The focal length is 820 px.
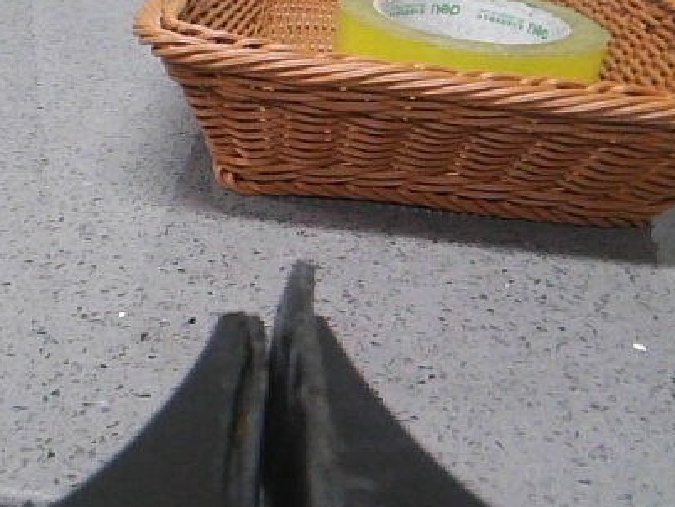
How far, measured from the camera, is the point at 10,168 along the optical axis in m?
0.32

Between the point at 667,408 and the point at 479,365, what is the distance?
52mm

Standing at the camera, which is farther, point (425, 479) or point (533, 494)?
point (533, 494)

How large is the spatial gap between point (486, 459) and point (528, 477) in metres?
0.01

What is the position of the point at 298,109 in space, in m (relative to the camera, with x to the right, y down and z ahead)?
(-0.013, -0.049, 0.278)

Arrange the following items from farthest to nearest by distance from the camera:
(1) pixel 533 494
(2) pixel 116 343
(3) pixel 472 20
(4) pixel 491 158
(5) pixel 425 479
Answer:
1. (3) pixel 472 20
2. (4) pixel 491 158
3. (2) pixel 116 343
4. (1) pixel 533 494
5. (5) pixel 425 479

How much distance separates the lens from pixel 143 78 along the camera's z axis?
415 mm

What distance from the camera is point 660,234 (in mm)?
334

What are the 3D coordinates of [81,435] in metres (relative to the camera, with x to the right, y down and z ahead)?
(-0.063, 0.045, 0.203)

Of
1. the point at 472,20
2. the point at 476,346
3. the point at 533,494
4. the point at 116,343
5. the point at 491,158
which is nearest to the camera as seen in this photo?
the point at 533,494

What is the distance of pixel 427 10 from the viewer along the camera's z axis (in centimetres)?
38.1

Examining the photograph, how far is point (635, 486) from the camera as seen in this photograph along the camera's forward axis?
21.6cm

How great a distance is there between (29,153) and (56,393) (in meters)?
0.15

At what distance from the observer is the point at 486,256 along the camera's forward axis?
0.993 feet

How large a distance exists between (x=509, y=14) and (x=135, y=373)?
24.6 cm

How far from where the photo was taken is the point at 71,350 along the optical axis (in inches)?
9.02

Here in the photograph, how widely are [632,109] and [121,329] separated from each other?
172 mm

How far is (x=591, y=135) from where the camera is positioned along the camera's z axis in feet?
0.91

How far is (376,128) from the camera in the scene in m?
0.28

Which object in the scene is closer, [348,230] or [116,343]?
[116,343]

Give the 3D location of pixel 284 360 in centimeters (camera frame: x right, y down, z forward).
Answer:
(-0.7, 1.4, 11.0)

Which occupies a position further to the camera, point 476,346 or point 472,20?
point 472,20

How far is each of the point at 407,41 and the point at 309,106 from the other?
0.05 meters
